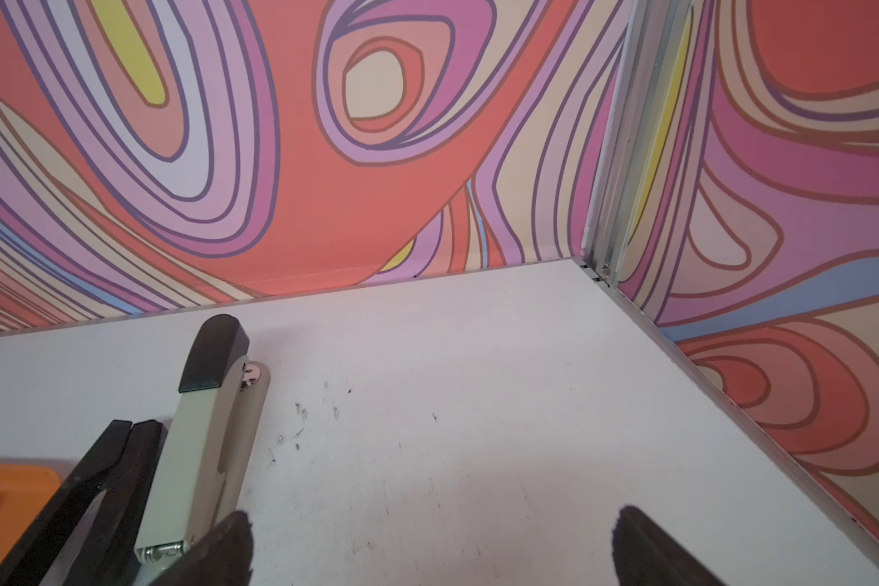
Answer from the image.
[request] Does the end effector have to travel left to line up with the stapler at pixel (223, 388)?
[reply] yes
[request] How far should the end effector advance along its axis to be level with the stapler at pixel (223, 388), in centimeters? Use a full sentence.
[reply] The fingertips would draw even with the stapler at pixel (223, 388) after a forward move of 13.0 cm.
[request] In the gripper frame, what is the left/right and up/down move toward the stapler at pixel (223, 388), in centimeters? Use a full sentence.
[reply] To line the gripper up with the stapler at pixel (223, 388) in its own frame, it should move 13.7 cm left and 5.6 cm down.
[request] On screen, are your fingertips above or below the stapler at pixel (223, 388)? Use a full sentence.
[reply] The fingertips appear below the stapler at pixel (223, 388) in the photo.
